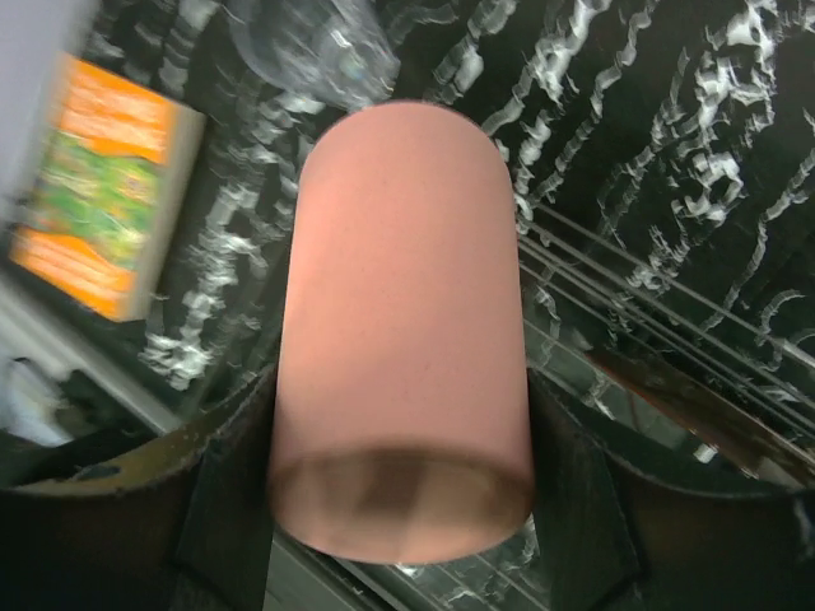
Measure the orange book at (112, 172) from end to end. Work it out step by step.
Actual span ≈ 20.1 cm
Edge pixels: (74, 297), (139, 85)
Span in the image = √((139 - 74)² + (297 - 85)²) = 222 px
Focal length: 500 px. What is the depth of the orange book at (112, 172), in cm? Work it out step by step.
Distance from the camera = focal length · actual span / span in the image = 500 · 20.1 / 222 = 45.3 cm
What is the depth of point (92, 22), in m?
0.452
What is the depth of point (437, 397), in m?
0.098
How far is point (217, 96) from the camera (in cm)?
42.2
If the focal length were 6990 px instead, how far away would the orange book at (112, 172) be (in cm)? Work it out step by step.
Distance from the camera = focal length · actual span / span in the image = 6990 · 20.1 / 222 = 632.9 cm
